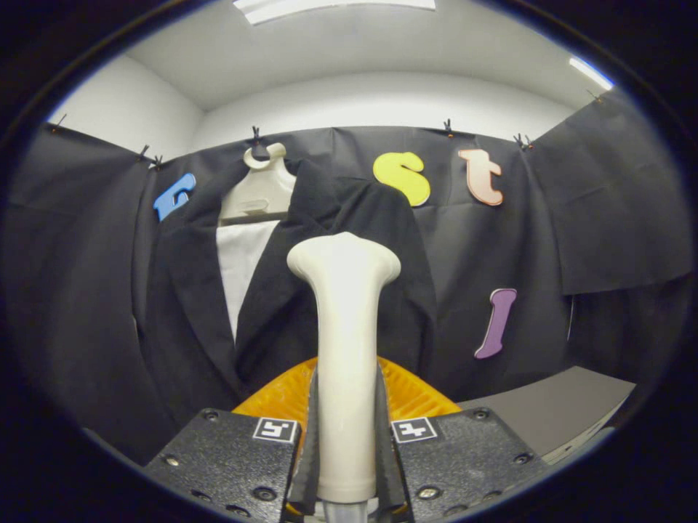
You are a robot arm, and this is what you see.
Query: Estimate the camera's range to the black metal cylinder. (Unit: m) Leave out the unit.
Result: Not in frame
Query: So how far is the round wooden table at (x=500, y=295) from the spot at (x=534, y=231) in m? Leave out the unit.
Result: No round wooden table visible
